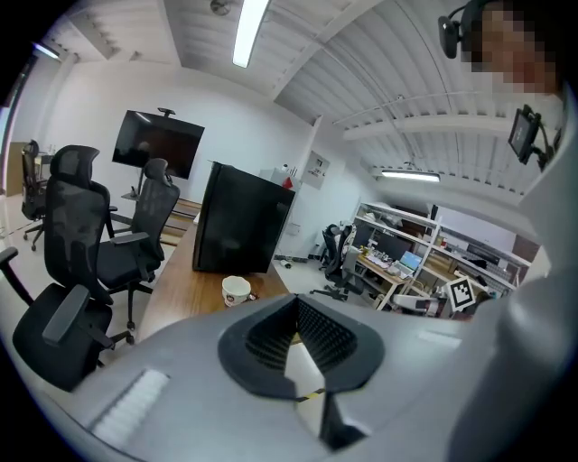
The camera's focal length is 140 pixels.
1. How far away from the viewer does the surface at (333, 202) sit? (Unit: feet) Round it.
9 feet
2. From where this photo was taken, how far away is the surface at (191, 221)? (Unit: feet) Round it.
6 feet
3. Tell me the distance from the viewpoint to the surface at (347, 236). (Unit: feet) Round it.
6 feet
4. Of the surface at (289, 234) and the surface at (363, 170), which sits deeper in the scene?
the surface at (363, 170)
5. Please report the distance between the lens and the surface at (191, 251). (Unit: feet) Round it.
2 feet
